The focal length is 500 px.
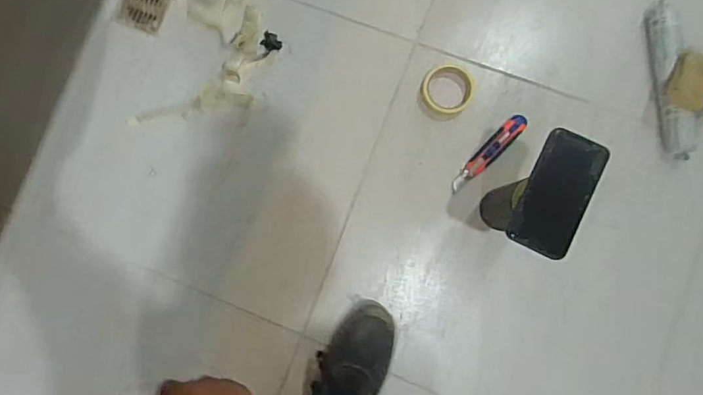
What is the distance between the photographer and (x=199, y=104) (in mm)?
965

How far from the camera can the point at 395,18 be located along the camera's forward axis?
98.0cm

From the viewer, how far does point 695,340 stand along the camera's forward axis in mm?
1008

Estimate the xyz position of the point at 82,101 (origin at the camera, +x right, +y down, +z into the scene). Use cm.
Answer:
(-56.0, -20.1, 98.8)

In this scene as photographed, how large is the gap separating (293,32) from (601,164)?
604 mm

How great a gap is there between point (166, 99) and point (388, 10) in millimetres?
478

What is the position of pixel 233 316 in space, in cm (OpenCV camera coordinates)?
(-22.6, 22.4, 94.3)

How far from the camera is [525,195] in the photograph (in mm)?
712

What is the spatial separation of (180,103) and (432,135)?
0.50 meters

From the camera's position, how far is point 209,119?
0.95 m

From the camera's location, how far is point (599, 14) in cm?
96.9

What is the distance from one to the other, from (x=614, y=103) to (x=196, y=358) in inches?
36.13

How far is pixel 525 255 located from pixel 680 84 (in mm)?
398

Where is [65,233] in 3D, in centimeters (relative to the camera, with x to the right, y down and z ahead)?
(-57.6, 7.2, 96.3)

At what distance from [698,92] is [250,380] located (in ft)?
3.09

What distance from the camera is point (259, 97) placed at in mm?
976

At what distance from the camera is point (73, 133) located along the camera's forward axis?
0.98 metres

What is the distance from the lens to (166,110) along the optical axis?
3.201ft
